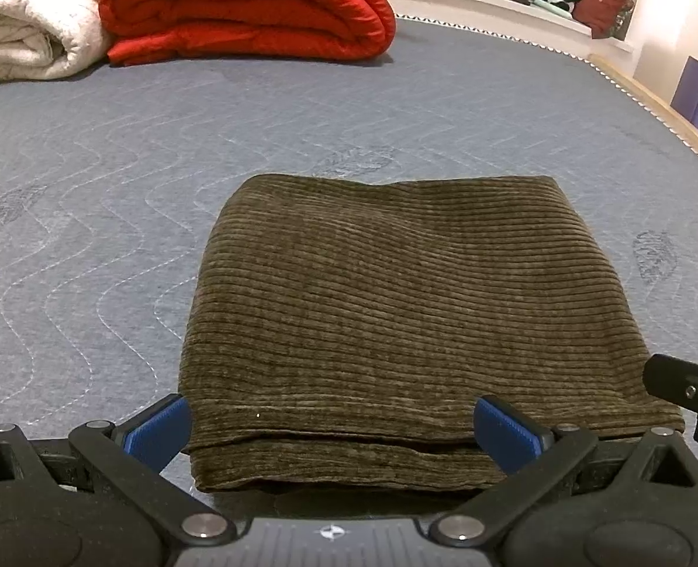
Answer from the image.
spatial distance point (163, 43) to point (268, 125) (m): 0.41
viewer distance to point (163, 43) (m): 0.75
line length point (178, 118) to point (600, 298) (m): 0.59
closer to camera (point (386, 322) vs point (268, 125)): point (386, 322)
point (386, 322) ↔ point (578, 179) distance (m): 0.50
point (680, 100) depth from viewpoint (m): 1.08
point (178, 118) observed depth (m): 0.59
